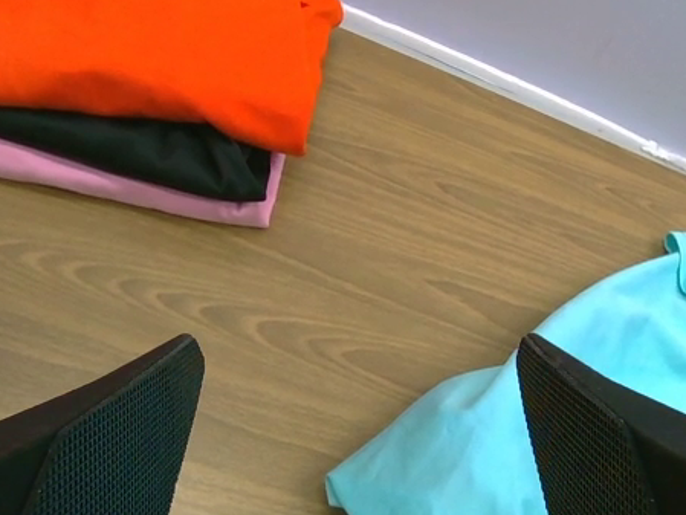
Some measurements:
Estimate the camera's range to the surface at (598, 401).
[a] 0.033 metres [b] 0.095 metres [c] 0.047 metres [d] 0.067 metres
b
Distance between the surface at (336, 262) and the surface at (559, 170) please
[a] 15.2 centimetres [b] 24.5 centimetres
b
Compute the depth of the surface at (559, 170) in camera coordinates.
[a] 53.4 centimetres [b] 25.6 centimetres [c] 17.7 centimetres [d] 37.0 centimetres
a
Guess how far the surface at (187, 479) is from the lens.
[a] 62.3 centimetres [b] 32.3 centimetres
b
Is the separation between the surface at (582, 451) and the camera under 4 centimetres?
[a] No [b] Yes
a
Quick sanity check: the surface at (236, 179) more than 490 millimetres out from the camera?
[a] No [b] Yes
a
